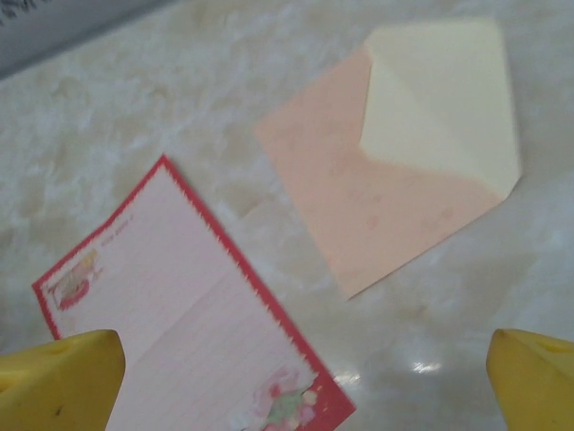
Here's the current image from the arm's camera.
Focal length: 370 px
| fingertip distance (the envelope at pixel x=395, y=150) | 0.187 m. |
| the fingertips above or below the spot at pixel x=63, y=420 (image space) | Above. |
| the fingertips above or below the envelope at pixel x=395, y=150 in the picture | Below. |
